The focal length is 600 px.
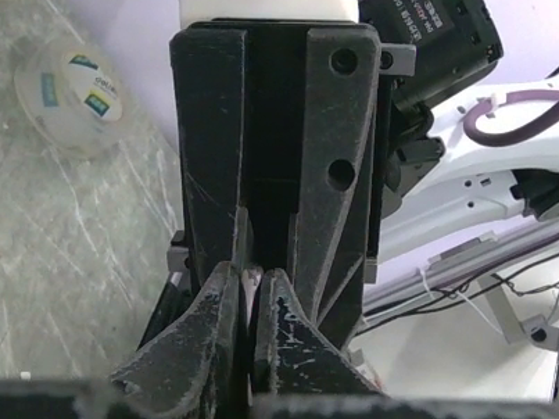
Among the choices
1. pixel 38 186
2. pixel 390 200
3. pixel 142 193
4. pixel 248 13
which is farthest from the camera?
pixel 142 193

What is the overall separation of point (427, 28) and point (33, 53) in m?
0.46

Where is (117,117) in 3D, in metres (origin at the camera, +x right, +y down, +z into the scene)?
(-0.158, -0.090, 0.584)

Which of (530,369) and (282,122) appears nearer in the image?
(282,122)

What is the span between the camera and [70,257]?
0.50 meters

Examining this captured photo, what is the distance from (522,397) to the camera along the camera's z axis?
1248 millimetres

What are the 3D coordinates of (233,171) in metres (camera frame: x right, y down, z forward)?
(-0.013, -0.011, 0.175)

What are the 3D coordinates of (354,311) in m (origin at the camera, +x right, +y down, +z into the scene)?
(0.026, 0.035, 0.209)

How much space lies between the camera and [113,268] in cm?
54.5

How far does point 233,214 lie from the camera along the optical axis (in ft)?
0.57

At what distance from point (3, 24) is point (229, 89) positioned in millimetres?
486

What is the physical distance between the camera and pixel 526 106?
1.321ft

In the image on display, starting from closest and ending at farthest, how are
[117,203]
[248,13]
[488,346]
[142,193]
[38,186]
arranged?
[248,13]
[38,186]
[117,203]
[142,193]
[488,346]

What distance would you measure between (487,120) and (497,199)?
0.13 m

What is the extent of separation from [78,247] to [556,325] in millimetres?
743

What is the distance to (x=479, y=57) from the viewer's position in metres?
0.26

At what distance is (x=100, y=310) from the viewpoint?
50.2 cm

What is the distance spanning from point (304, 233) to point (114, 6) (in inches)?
27.01

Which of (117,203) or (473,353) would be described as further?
(473,353)

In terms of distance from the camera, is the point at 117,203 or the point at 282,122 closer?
the point at 282,122

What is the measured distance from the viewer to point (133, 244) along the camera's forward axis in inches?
23.36

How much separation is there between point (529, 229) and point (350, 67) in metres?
0.74

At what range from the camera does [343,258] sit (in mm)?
201
